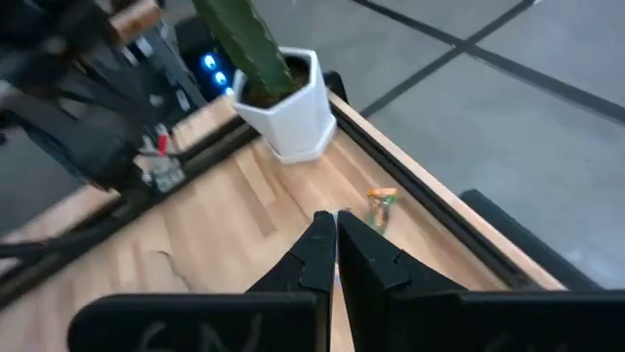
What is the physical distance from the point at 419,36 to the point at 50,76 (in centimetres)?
208.5

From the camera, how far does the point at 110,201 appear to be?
60.8cm

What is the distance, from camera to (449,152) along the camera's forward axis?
1415 mm

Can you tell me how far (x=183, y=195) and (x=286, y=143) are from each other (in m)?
0.234

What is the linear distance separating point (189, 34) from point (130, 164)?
1501 mm

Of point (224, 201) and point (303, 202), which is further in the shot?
point (224, 201)

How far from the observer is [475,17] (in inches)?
74.33

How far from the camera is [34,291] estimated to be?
567 mm

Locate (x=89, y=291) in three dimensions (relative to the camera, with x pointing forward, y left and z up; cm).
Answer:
(52.8, 37.0, -19.8)

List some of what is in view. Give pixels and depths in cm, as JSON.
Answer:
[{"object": "tan-orange bar", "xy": [381, 206], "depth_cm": 42.1}, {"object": "green plant", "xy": [252, 51], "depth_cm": 40.2}]

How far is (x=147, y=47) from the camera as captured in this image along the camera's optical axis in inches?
60.53

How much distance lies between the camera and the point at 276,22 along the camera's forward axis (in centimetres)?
262.3

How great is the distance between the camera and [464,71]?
1666 mm

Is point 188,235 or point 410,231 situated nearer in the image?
point 410,231

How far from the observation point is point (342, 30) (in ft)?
7.351

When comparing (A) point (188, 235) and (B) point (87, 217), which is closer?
(A) point (188, 235)

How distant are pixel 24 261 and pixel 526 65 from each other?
201.4 cm

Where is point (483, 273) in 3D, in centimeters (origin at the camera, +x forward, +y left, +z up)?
(36.0, -19.7, -11.4)
